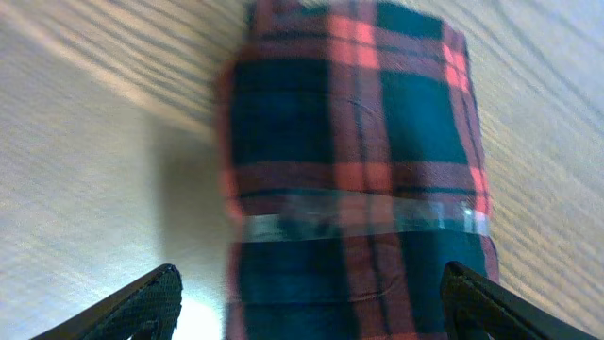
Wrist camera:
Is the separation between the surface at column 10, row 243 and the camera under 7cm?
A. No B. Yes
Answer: A
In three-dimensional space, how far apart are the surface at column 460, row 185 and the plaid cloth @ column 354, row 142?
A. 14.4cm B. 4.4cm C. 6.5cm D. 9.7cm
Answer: C
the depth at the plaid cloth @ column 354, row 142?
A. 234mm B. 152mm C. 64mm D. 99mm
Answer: B
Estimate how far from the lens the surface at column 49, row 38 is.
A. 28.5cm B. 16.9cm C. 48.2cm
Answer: B
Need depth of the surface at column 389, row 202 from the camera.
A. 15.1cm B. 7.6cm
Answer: A
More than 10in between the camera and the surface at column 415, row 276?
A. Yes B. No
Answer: B
